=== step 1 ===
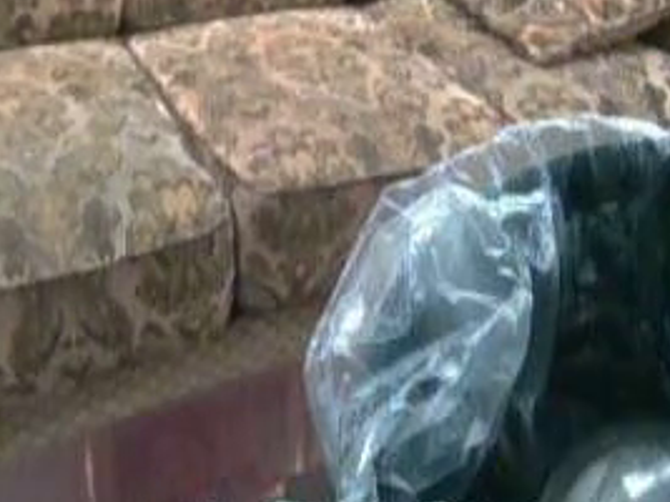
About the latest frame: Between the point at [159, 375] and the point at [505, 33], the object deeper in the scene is the point at [505, 33].
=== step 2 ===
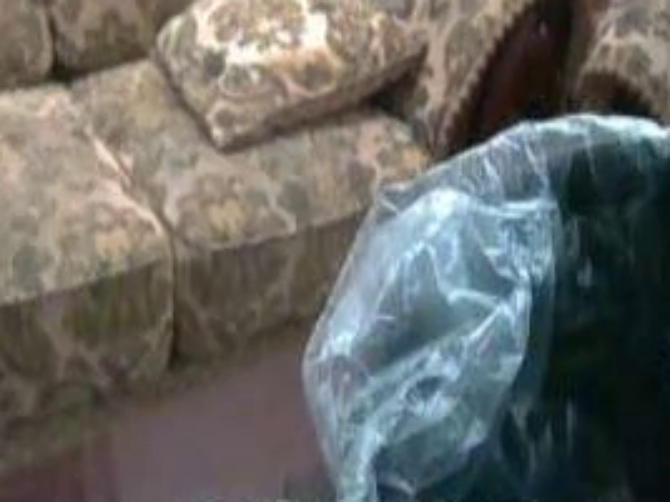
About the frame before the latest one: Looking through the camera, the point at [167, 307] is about 1.2 m away.
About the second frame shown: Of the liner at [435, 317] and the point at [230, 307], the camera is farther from the point at [230, 307].
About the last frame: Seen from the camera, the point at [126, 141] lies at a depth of 1.4 m.
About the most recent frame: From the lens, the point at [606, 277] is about 0.3 m away.
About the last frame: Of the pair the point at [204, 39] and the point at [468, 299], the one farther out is the point at [204, 39].
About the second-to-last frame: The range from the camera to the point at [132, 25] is 1.6 m.
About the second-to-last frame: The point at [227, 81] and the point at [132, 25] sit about 0.3 m from each other.
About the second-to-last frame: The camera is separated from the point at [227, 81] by 1.4 m.
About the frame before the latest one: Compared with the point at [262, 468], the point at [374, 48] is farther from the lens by 0.9 m.
